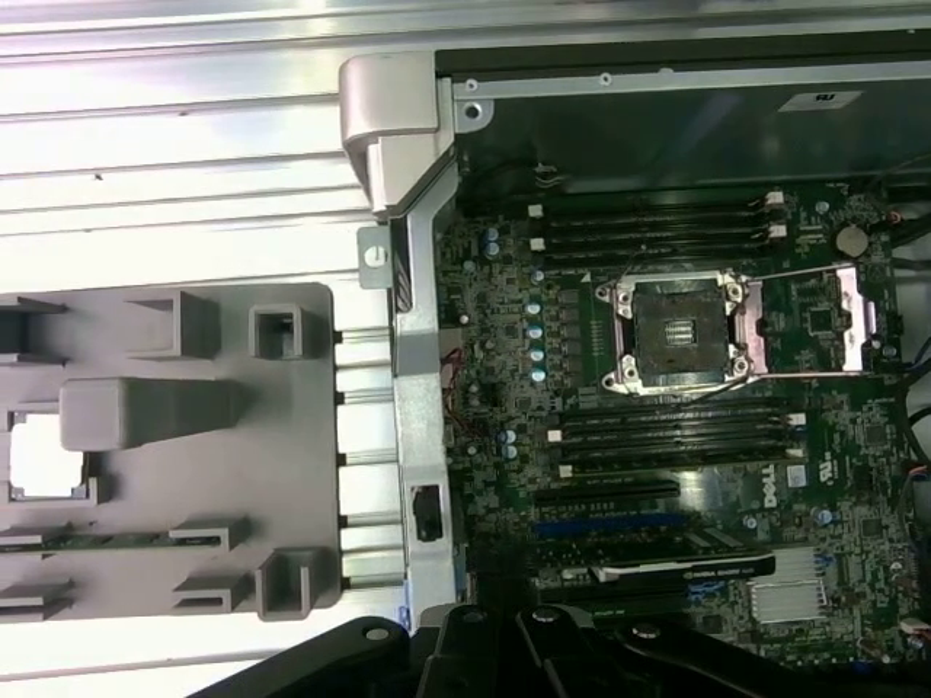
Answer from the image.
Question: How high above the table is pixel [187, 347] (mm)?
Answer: 38

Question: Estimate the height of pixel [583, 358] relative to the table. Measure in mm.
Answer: 18

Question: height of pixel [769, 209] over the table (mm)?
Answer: 34

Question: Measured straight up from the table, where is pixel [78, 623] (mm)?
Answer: 0

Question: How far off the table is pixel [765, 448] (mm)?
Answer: 21

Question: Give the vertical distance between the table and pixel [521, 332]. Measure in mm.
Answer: 18

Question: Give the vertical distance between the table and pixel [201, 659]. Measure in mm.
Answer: 0

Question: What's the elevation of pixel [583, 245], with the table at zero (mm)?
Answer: 20

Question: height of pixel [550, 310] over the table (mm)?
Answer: 18

